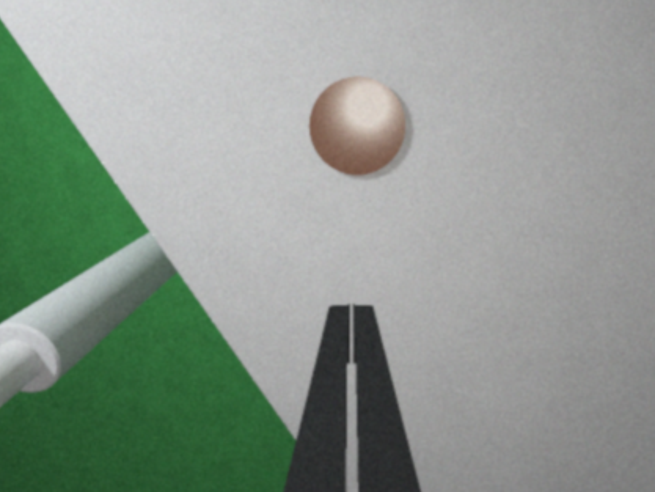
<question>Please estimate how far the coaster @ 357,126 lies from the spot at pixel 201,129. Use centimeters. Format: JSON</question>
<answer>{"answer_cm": 15.4}</answer>
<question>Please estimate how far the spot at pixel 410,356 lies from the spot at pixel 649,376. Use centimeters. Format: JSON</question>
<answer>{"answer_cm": 26.4}</answer>
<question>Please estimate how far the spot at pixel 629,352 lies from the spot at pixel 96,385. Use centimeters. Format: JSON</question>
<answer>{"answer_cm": 155.0}</answer>
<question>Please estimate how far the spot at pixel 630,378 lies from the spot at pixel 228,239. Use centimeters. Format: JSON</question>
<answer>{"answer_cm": 46.7}</answer>
